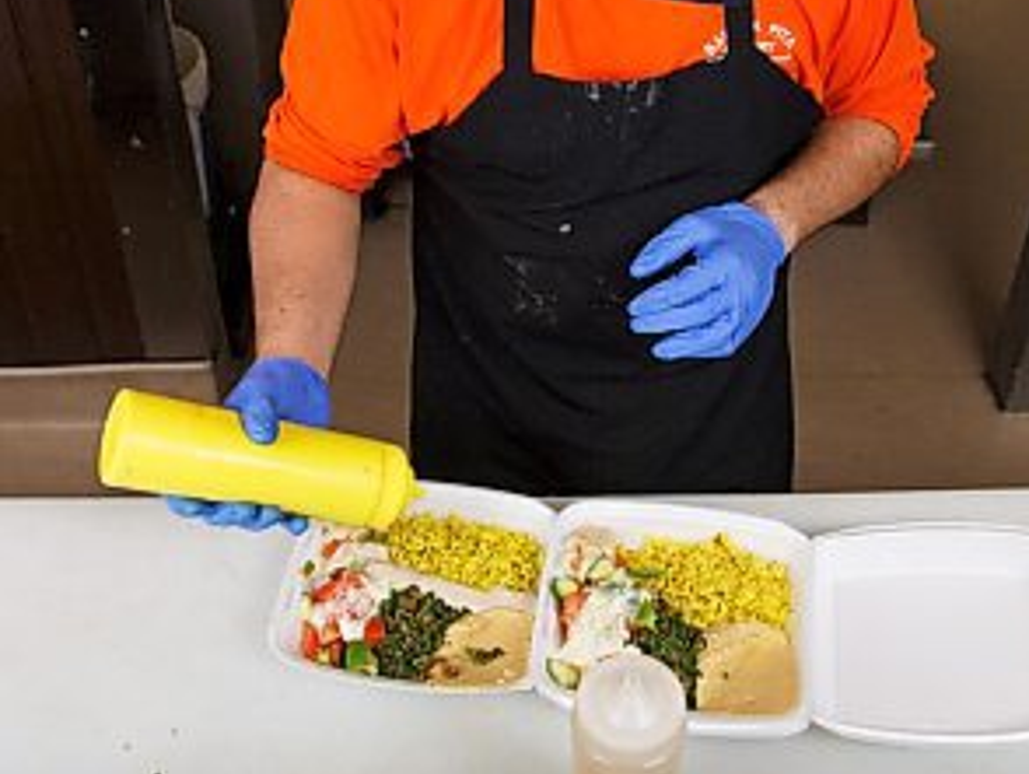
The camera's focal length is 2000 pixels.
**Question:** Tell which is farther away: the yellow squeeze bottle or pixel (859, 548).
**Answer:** Pixel (859, 548).

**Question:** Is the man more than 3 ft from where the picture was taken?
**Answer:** Yes.

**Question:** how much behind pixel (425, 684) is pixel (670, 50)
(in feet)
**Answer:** About 0.7 ft.

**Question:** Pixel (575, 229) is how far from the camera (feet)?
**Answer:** About 5.0 ft.

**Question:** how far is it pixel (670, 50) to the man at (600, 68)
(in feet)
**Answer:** About 0.2 ft.

